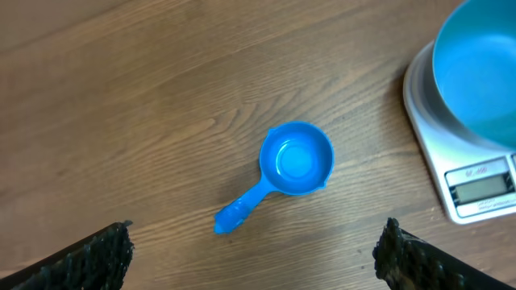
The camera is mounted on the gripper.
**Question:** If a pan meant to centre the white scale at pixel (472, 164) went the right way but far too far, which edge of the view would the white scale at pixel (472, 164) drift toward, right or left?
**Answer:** left

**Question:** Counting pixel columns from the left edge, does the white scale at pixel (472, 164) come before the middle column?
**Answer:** no

